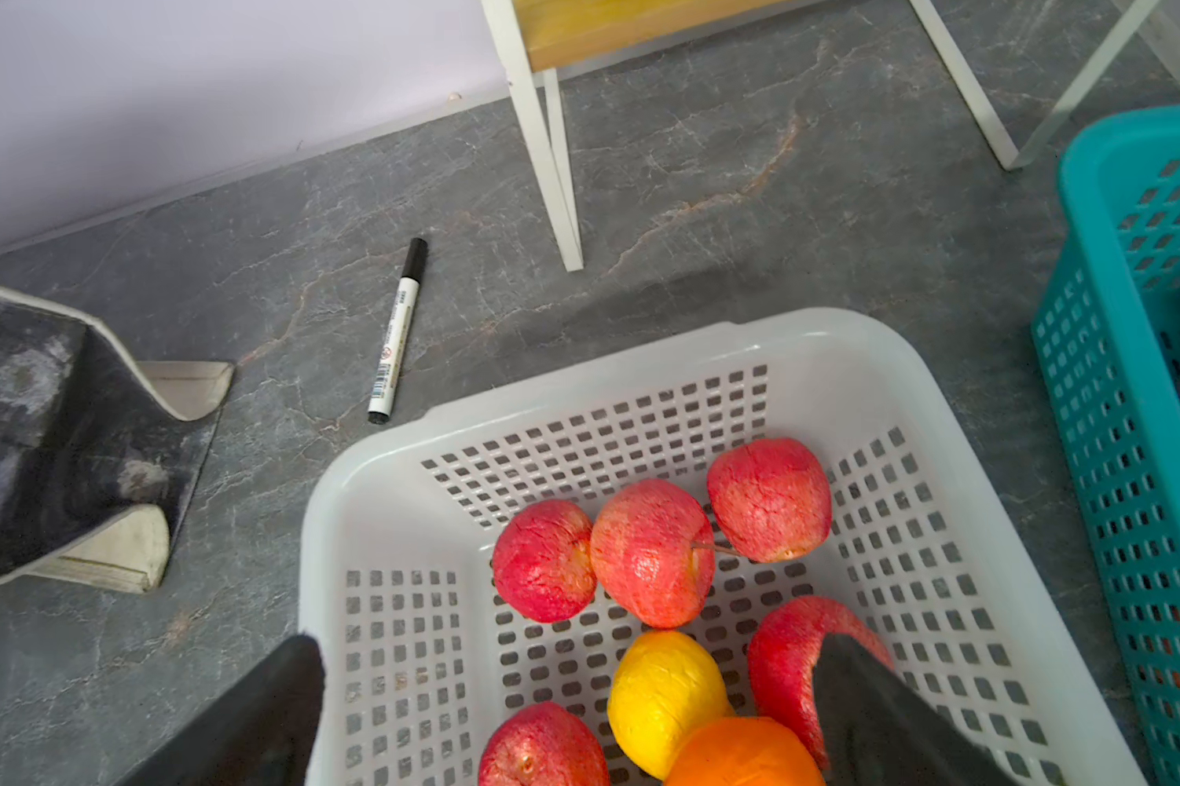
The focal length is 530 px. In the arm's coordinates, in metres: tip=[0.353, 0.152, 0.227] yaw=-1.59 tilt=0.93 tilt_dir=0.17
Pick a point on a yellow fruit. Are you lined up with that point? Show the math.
Yellow fruit: pixel (666, 700)
Where the gripper would land if lowered vertically: (649, 644)
Offset right in the image: about 0.006 m
Offset up in the image: about -0.019 m
Image right, in the arm's axes = (cos(yaw), sin(yaw)) = (cos(-1.59), sin(-1.59)) = (-0.019, -1.000)
Image up, in the arm's axes = (-sin(yaw), cos(yaw)) = (1.000, -0.019)
Move = offset right * image right + offset up * image up = 0.006 * (-0.019, -1.000) + (-0.019) * (1.000, -0.019) = (-0.019, -0.006) m
Goal = tip + move = (0.353, 0.152) + (-0.019, -0.006) = (0.334, 0.146) m
Length of the move = sqrt((-0.019)^2 + (-0.006)^2) = 0.01992 m
Lined up (within 0.02 m)? 0.01992 < 0.02, so yes
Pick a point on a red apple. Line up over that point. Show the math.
Red apple: pixel (546, 784)
Where the gripper would land if lowered vertically: (649, 644)
Offset right in the image: about -0.045 m
Offset up in the image: about -0.048 m
Image right, in the arm's axes = (cos(yaw), sin(yaw)) = (cos(-1.59), sin(-1.59)) = (-0.019, -1.000)
Image up, in the arm's axes = (-sin(yaw), cos(yaw)) = (1.000, -0.019)
Move = offset right * image right + offset up * image up = -0.045 * (-0.019, -1.000) + (-0.048) * (1.000, -0.019) = (-0.047, 0.046) m
Goal = tip + move = (0.353, 0.152) + (-0.047, 0.046) = (0.306, 0.198) m
Length of the move = sqrt((-0.047)^2 + 0.046^2) = 0.066 m
Lined up before the move (within 0.02 m)? 0.066 >= 0.02, so no
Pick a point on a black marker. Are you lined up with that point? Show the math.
Black marker: pixel (383, 389)
Where the gripper would land if lowered vertically: (649, 644)
Offset right in the image: about -0.174 m
Offset up in the image: about 0.147 m
Image right, in the arm's axes = (cos(yaw), sin(yaw)) = (cos(-1.59), sin(-1.59)) = (-0.019, -1.000)
Image up, in the arm's axes = (-sin(yaw), cos(yaw)) = (1.000, -0.019)
Move = offset right * image right + offset up * image up = -0.174 * (-0.019, -1.000) + 0.147 * (1.000, -0.019) = (0.150, 0.171) m
Goal = tip + move = (0.353, 0.152) + (0.150, 0.171) = (0.503, 0.323) m
Length of the move = sqrt(0.150^2 + 0.171^2) = 0.227 m
Lined up (within 0.02 m)? 0.227 >= 0.02, so no
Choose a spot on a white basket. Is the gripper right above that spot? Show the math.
White basket: pixel (436, 660)
Where the gripper would land if lowered vertically: (649, 644)
Offset right in the image: about -0.107 m
Offset up in the image: about -0.007 m
Image right, in the arm's axes = (cos(yaw), sin(yaw)) = (cos(-1.59), sin(-1.59)) = (-0.019, -1.000)
Image up, in the arm's axes = (-sin(yaw), cos(yaw)) = (1.000, -0.019)
Move = offset right * image right + offset up * image up = -0.107 * (-0.019, -1.000) + (-0.007) * (1.000, -0.019) = (-0.005, 0.107) m
Goal = tip + move = (0.353, 0.152) + (-0.005, 0.107) = (0.348, 0.259) m
Length of the move = sqrt((-0.005)^2 + 0.107^2) = 0.107 m
Lined up (within 0.02 m)? 0.107 >= 0.02, so no
